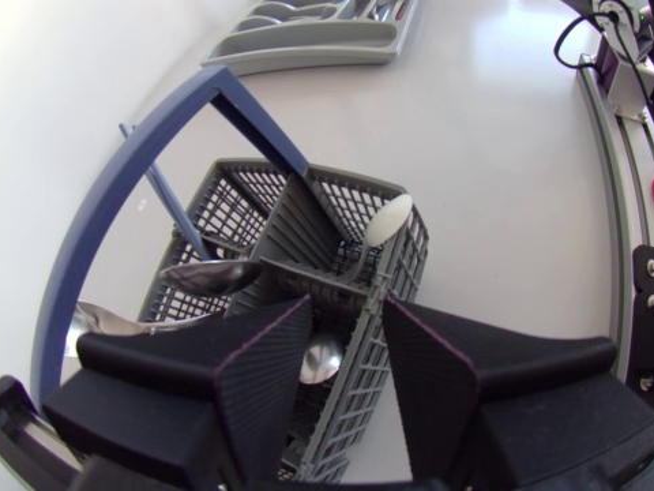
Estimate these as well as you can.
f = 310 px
Of the basket near column 243, row 191 and the blue handle near column 101, row 233, the one in front from the camera's view is the blue handle.
Between pixel column 497, row 44 and pixel column 424, row 17, the one more in the foreground is pixel column 497, row 44.
The image puts the white spoon near column 387, row 217 at a depth of 6.1 inches.
Out of pixel column 149, row 228 and pixel column 564, row 330, the one further from the camera is pixel column 149, row 228.
Measured point to point, the basket near column 243, row 191 and the white spoon near column 387, row 217 are 5.0 inches apart.
